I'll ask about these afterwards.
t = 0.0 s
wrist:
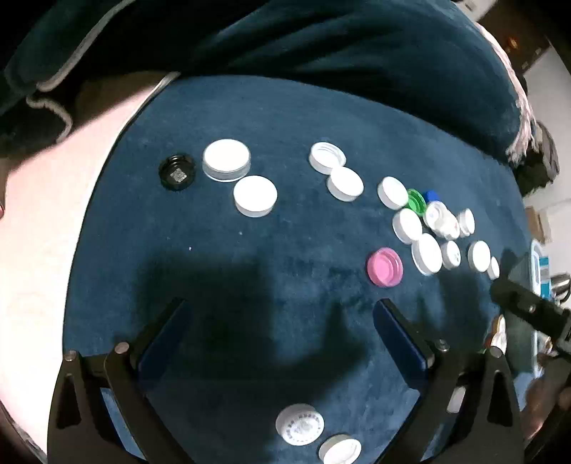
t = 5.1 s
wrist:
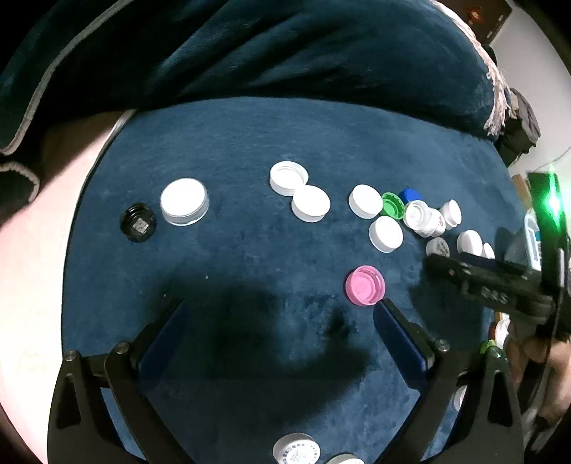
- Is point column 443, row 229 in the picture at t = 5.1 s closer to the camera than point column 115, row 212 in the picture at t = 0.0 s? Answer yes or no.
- no
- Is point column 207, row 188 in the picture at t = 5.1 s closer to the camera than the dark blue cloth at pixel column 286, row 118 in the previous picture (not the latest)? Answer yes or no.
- yes
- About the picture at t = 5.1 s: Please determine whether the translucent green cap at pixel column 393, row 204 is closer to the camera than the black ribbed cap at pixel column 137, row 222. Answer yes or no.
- no
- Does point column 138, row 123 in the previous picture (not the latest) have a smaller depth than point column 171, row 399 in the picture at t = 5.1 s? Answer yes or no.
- no
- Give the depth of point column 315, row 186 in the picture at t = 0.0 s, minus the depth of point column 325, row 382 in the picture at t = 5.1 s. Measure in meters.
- 0.054 m
